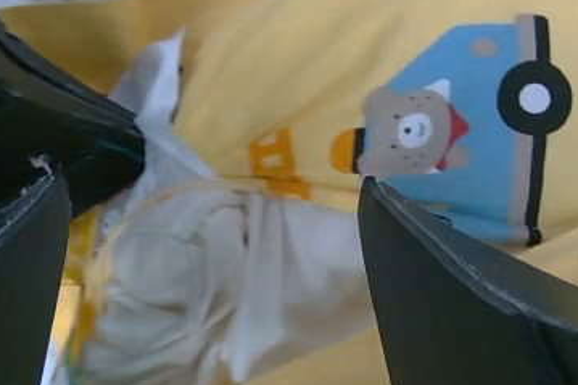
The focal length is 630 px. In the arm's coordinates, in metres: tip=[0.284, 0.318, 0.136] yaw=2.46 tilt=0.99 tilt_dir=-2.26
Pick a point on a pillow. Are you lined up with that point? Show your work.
Pillow: pixel (176, 287)
Going straight down, the gripper lands at: (211, 197)
Gap right in the image ≈ -0.011 m
Gap up in the image ≈ -0.027 m
Image right, in the arm's axes = (cos(yaw), sin(yaw)) = (cos(2.46), sin(2.46)) = (-0.777, 0.630)
Image up, in the arm's axes = (-sin(yaw), cos(yaw)) = (-0.630, -0.777)
Move = gap right · image right + gap up · image up = -0.011 · (-0.777, 0.630) + (-0.027) · (-0.630, -0.777) = (0.026, 0.014) m
Goal = tip + move = (0.284, 0.318) + (0.026, 0.014) = (0.310, 0.332) m
Length of the move = √(0.026² + 0.014²) = 0.030 m
Lined up (within 0.02 m)? 0.030 ≥ 0.02, so no
